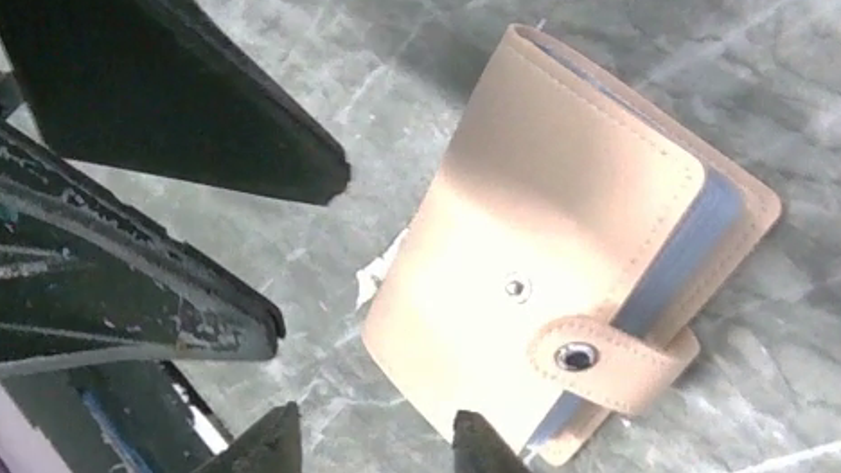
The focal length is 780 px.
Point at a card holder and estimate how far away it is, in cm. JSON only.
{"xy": [577, 240], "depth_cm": 18.7}
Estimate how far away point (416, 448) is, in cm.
28.2
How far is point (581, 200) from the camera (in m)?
0.185
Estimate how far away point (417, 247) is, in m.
0.225
